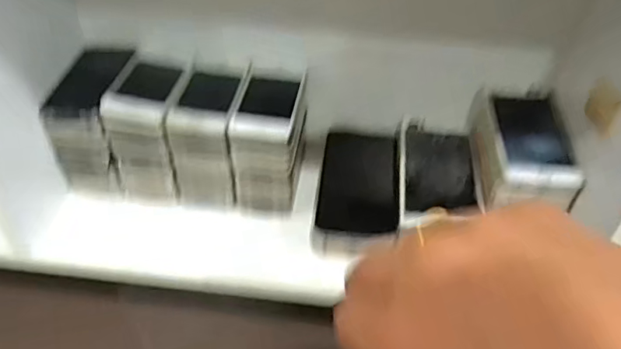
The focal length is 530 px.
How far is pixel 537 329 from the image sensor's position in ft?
0.436

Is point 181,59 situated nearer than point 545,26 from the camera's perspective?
No

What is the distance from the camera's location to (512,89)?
52.5cm

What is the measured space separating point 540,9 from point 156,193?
41.0 cm

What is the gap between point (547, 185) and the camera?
435mm

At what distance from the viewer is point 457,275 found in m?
0.144

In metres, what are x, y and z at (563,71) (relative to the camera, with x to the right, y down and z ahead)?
(0.239, -0.098, 0.499)

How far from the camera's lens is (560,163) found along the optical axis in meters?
0.449

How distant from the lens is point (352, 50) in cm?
57.1

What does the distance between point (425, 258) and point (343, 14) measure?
455 millimetres

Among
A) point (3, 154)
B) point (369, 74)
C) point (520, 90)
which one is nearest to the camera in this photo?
point (3, 154)

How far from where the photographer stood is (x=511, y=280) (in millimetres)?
138

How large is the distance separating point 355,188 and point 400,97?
313mm

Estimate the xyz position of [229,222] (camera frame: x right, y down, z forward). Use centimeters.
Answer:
(-8.3, 4.9, 54.0)

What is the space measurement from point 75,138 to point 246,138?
0.552 ft

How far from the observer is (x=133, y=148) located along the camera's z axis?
502 mm

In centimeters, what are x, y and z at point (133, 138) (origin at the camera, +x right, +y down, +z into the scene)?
(-16.5, -3.3, 49.4)

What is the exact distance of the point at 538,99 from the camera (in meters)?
0.513

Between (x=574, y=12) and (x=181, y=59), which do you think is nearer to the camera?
(x=574, y=12)

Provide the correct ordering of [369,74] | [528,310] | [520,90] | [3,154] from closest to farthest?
[528,310], [3,154], [520,90], [369,74]

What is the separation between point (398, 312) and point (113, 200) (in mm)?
456

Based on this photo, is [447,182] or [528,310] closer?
[528,310]

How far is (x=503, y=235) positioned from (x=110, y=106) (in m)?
0.414
